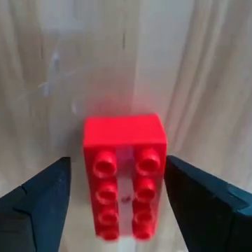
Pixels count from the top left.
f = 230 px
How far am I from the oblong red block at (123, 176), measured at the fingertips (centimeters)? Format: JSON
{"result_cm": 1.4}
